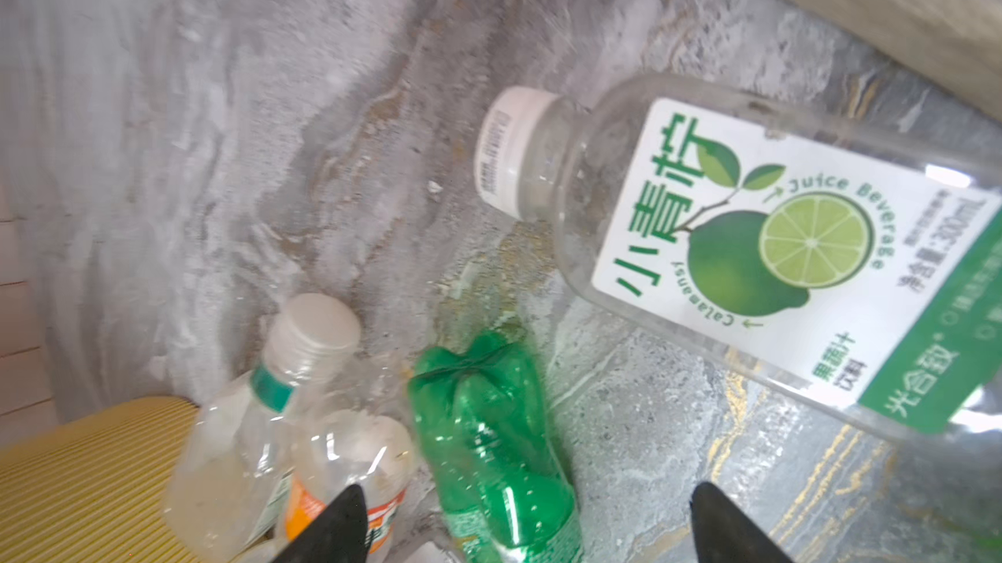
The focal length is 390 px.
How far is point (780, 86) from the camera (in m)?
0.124
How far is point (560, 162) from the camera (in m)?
0.120
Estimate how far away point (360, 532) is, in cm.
9.2
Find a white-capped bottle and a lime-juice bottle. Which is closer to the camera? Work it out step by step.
White-capped bottle: at (229, 484), depth ≈ 21.1 cm
Lime-juice bottle: at (506, 494), depth ≈ 15.2 cm
Compare the depths: 15.2 < 21.1
Closer to the camera: lime-juice bottle
